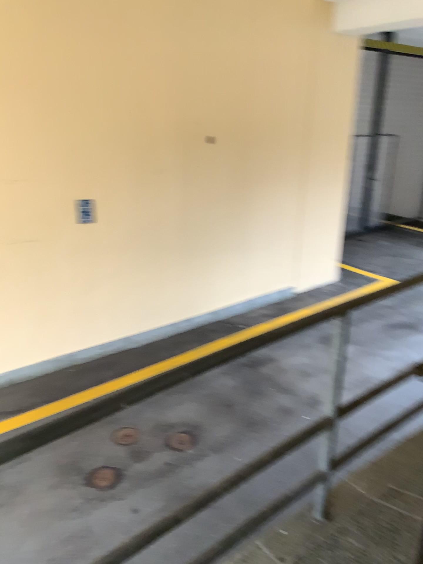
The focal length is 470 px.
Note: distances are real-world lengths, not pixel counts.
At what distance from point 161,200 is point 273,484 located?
291 centimetres

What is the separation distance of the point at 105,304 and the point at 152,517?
2.31 meters

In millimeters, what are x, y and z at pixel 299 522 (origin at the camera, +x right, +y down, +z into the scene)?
(358, 992, 1877)

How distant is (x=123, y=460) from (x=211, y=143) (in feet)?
10.5

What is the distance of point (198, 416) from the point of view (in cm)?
397

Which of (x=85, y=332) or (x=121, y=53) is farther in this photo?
(x=85, y=332)

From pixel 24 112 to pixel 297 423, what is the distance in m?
3.44

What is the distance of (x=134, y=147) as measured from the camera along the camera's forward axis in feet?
14.8

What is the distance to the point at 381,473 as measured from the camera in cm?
215

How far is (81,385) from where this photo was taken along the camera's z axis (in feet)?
14.6

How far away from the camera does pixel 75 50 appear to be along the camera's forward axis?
3.98m

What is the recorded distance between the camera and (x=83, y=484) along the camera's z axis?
3.26 meters

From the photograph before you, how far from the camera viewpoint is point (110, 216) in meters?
4.57

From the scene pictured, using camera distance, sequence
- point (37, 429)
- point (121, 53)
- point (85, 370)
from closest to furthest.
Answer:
point (37, 429)
point (121, 53)
point (85, 370)

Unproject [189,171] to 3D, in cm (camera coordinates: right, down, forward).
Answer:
(-22, -109, 489)

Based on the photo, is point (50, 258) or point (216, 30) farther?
point (216, 30)

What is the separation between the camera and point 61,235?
4.36 meters

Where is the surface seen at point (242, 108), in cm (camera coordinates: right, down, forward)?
(34, -179, 498)

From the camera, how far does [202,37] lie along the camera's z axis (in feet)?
15.2

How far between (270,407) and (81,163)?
9.16 feet

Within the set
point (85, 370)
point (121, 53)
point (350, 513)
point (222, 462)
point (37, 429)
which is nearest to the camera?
point (37, 429)

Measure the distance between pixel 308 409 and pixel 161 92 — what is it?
10.7ft

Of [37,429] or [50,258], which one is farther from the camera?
[50,258]
